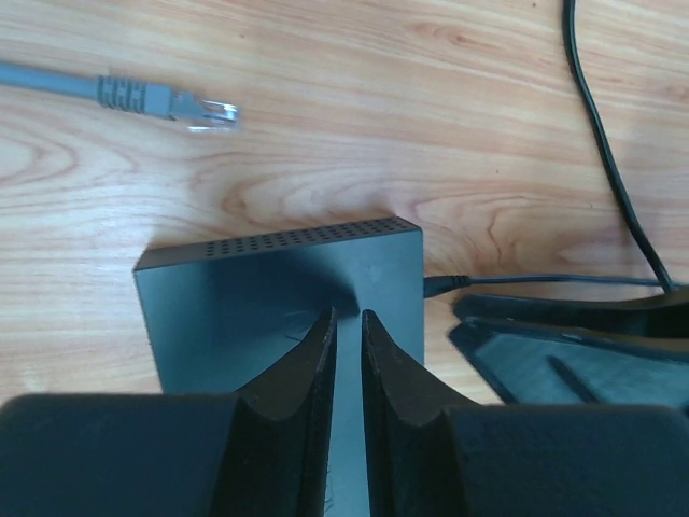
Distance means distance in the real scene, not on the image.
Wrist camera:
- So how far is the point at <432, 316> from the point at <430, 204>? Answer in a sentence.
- The straight-line distance between the point at <432, 316> and the point at <430, 204> is 54 mm.
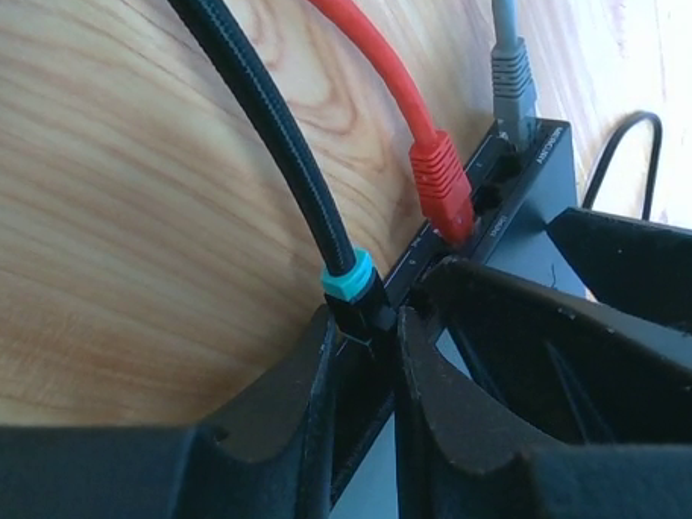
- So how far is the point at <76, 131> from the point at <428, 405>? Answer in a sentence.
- The straight-line distance between the point at <76, 131> and the point at <428, 405> is 69 mm.
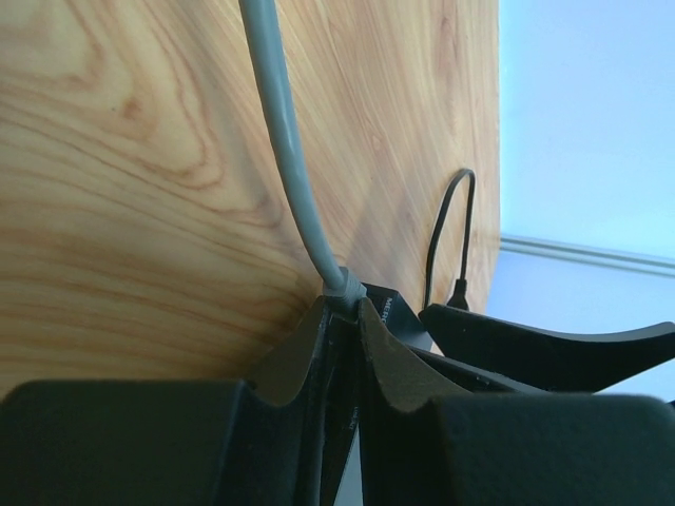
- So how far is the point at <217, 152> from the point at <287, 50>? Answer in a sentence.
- The straight-line distance between the point at <217, 152> and the point at <287, 50> is 39 mm.
